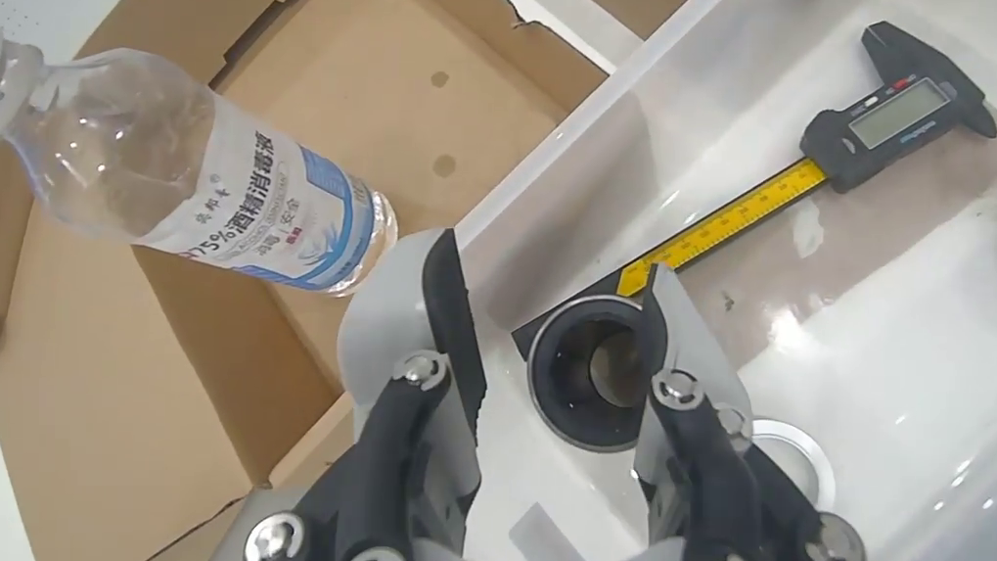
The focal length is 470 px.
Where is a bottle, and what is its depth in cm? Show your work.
Position in the image: (173, 164)
Opposite edges: (133, 244), (180, 68)
Apparent size = √((180 − 133)² + (244 − 68)²) = 182 px
Actual size ≈ 6.2 cm
Distance = focal length × actual size ÷ apparent size = 470 × 6.2 ÷ 182 = 16.0 cm
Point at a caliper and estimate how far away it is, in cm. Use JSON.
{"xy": [849, 144], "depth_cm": 19.5}
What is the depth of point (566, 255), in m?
0.218
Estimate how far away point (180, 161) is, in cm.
14.9
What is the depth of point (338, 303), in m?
0.267
